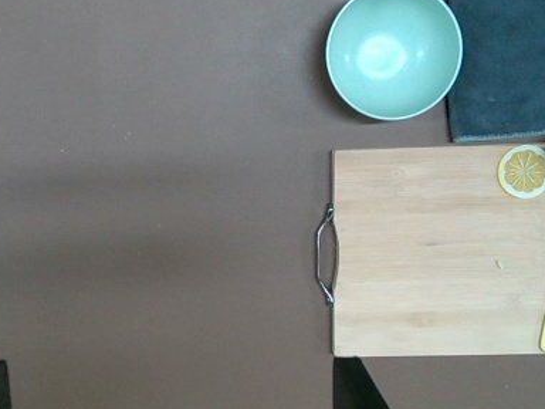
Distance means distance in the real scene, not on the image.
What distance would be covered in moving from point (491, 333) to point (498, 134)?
0.734ft

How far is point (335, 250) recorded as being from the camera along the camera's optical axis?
2.070 feet

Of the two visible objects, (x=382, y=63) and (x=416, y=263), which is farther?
(x=416, y=263)

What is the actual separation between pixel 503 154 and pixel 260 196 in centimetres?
26.5

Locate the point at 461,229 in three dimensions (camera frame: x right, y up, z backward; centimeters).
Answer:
(20.6, -2.6, -63.2)

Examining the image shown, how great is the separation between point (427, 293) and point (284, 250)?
166 millimetres

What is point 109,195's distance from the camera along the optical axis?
23.69 inches

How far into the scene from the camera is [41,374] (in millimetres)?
634

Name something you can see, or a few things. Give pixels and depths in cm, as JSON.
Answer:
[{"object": "cutting board", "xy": [461, 250], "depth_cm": 63.6}]

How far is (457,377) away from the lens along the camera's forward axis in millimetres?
670

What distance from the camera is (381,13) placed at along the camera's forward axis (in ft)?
1.874

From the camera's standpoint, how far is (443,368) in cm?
66.6

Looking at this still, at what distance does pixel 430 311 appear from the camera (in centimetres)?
64.8

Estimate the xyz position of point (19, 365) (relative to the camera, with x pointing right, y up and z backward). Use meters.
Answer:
(-0.299, -0.191, -0.630)

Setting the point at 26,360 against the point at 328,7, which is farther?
the point at 26,360

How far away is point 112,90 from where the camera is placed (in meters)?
0.581

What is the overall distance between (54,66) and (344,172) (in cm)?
33.8
